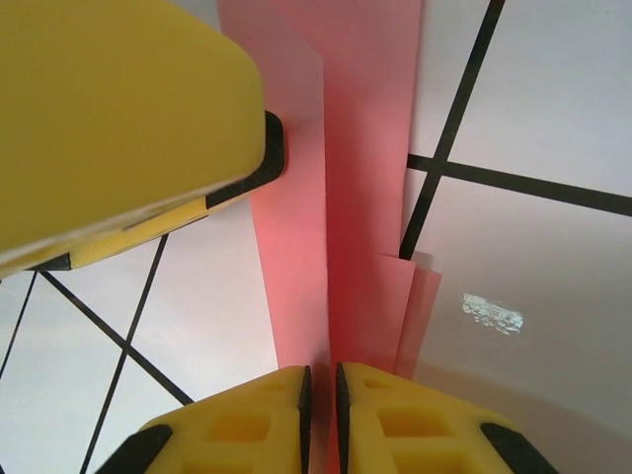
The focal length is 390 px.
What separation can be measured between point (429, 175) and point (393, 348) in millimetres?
47

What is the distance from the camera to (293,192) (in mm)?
99

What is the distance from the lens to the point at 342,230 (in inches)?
4.36

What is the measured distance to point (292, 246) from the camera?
0.338 feet

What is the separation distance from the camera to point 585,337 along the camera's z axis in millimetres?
81

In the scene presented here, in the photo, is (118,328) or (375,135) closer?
(375,135)

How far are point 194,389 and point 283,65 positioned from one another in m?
0.111

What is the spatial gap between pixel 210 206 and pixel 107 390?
0.117 meters

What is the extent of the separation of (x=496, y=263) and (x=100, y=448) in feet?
0.556

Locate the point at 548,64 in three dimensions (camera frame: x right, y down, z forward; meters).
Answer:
(0.056, -0.043, 0.093)

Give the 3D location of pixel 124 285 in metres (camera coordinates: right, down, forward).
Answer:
(-0.084, 0.020, 0.170)

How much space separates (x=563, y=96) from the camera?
0.297 feet

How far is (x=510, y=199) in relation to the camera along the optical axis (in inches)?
3.66

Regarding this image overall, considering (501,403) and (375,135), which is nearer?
(501,403)

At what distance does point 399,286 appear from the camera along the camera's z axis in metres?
0.102

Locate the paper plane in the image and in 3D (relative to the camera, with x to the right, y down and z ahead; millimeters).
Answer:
(365,148), at (14, -26, 111)

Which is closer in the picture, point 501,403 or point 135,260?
point 501,403

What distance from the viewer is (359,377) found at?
0.265ft
